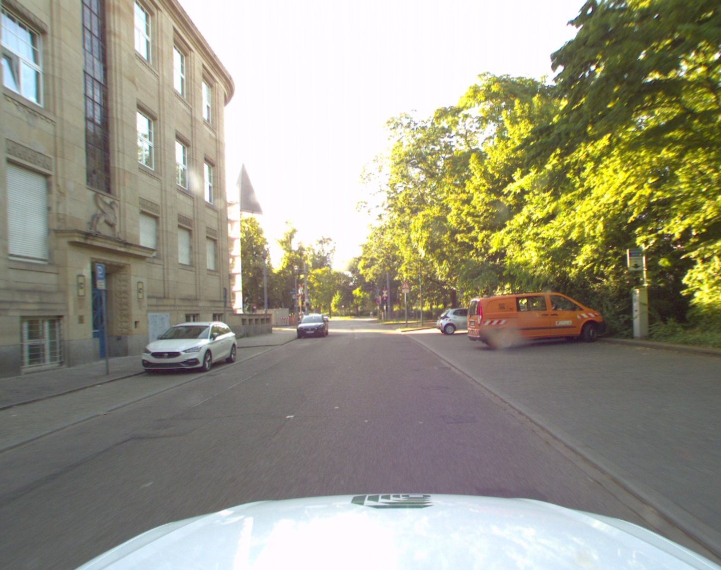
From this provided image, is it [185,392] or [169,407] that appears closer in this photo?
[169,407]

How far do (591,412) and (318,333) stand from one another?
25.1m

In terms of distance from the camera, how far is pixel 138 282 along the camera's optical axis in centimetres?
1922

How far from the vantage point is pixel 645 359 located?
11.3 metres

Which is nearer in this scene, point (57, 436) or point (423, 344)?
point (57, 436)

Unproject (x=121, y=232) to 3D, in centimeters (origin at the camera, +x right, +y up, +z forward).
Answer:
(-878, 188, 1861)

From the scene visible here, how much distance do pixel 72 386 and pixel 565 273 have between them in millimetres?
18793

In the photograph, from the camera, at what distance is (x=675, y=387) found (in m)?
7.77

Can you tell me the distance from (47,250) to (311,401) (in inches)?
439

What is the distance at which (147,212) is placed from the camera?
68.1ft

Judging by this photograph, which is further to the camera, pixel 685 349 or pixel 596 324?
pixel 596 324

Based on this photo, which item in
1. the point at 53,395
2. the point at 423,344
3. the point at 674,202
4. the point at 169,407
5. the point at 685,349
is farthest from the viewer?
the point at 423,344

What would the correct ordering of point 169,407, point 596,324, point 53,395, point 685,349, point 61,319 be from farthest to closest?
point 596,324 > point 61,319 > point 685,349 > point 53,395 > point 169,407

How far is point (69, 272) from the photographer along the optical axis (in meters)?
15.2

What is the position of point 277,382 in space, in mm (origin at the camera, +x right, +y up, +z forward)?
(-1894, -2255, 11271)

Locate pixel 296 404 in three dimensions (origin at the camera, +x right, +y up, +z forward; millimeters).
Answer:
(-1082, -2043, 8360)

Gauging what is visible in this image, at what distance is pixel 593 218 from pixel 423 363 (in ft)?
24.3

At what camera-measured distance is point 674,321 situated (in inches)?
583

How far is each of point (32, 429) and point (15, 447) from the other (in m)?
1.11

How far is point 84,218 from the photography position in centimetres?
1658

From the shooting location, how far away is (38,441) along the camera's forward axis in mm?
6940

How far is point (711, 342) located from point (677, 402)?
24.0ft

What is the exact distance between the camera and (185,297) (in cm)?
2375
